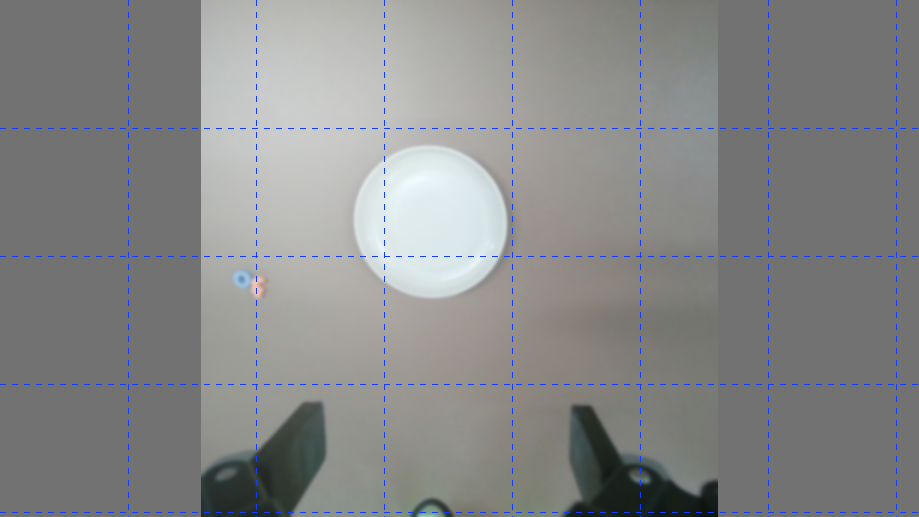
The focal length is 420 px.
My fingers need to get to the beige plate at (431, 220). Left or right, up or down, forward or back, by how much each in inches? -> 1.9 in to the left, 2.7 in up and 16.2 in forward to reach the beige plate at (431, 220).
